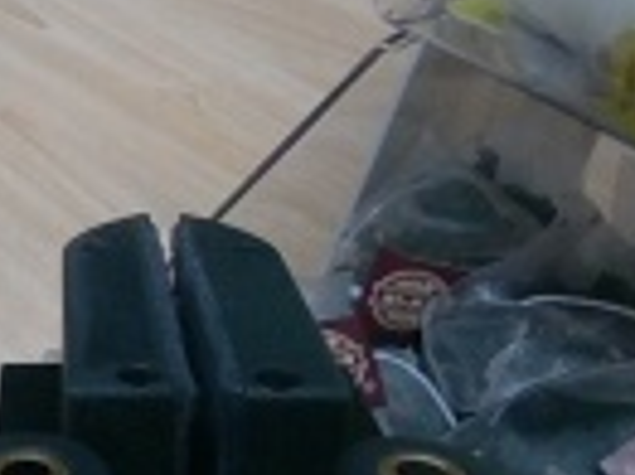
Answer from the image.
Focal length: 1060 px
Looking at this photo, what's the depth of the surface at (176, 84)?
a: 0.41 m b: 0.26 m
a

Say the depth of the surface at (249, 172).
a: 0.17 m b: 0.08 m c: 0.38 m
c

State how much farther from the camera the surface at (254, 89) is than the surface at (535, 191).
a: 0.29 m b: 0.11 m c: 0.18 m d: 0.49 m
c

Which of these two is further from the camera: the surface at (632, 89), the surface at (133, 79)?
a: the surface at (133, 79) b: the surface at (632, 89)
a

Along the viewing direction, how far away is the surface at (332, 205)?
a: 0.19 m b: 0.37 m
b

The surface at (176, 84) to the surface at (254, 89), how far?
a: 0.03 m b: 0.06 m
a

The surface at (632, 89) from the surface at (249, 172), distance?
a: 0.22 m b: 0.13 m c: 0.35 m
a

